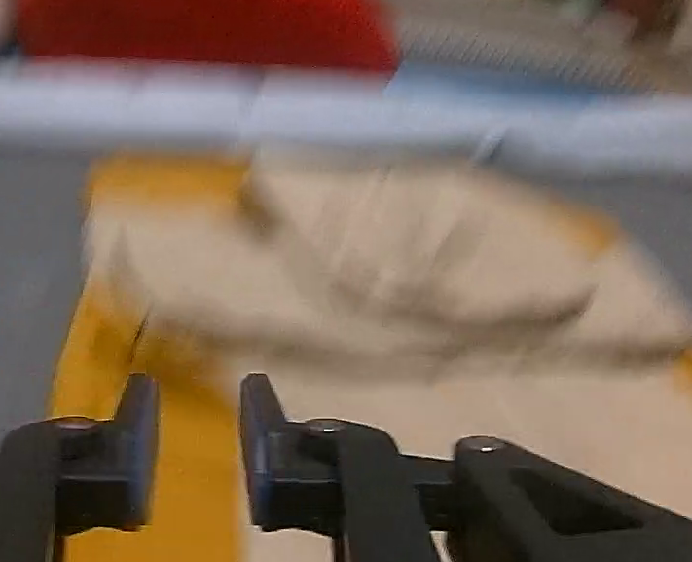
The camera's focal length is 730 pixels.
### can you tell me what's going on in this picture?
a dark gripper is held over a rumpled two-tone cloth on a grey surface, with a pale strip and something red behind it, all a bit blurry.

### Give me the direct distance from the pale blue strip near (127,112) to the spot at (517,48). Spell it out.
One thousand one hundred forty-five millimetres

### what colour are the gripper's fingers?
black

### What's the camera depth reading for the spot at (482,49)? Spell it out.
One thousand six hundred fifty-five millimetres

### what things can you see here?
gripper jaws, a crumpled cloth, a pale rail-like strip, something red

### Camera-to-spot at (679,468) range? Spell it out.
Five hundred nineteen millimetres

